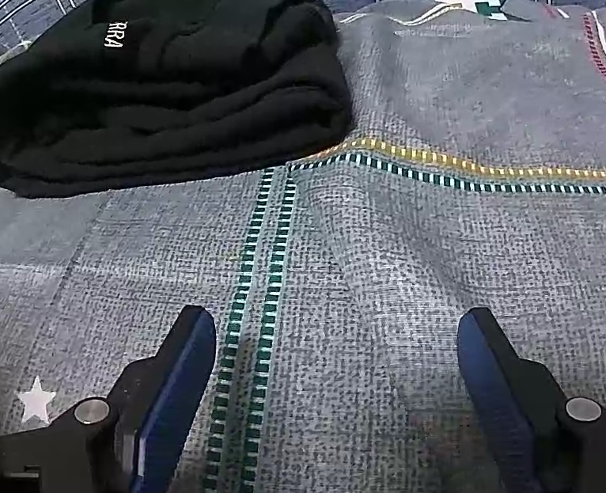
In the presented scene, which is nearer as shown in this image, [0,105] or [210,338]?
[210,338]

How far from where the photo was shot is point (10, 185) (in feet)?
0.67

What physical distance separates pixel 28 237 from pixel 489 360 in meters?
0.19

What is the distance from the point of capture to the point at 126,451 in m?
0.07

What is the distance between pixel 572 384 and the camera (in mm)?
117

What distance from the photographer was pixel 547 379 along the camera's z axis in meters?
0.08

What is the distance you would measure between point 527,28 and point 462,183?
0.498 ft

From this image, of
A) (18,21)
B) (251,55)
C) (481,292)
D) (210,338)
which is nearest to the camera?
(210,338)

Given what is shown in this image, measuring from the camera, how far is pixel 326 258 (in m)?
0.16

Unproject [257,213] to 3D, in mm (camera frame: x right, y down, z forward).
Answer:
(-17, -12, 178)

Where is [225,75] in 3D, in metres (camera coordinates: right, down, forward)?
(-0.033, -0.070, 0.191)

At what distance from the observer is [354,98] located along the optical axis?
0.708ft

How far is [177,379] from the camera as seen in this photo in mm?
93

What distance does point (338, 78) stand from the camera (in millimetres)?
191

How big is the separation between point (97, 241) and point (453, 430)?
0.14 meters

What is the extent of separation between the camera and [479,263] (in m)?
0.15

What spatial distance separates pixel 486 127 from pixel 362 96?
0.194 feet

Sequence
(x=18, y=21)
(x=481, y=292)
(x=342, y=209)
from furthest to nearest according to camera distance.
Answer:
(x=18, y=21) → (x=342, y=209) → (x=481, y=292)

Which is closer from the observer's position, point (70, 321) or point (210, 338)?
point (210, 338)

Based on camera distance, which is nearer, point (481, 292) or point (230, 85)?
point (481, 292)

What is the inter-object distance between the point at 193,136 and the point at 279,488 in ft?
0.44

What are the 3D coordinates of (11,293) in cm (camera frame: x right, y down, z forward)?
(-11.5, 2.2, 16.8)

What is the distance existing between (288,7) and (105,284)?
16.3 centimetres
